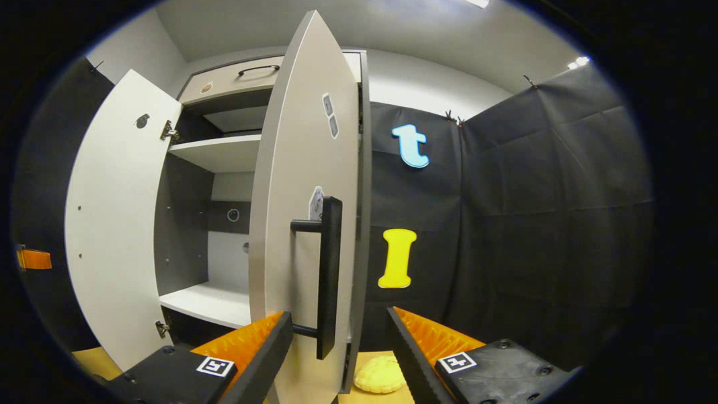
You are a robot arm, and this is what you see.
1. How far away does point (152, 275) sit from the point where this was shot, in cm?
About 29.8 cm.
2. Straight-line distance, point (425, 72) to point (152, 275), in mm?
About 2063 mm apart.
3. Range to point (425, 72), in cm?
Approximately 139.9 cm.
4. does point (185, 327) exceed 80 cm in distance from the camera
Nope
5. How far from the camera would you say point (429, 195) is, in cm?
Point (429, 195) sits about 102.2 cm away.
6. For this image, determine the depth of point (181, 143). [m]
0.418 m from the camera.
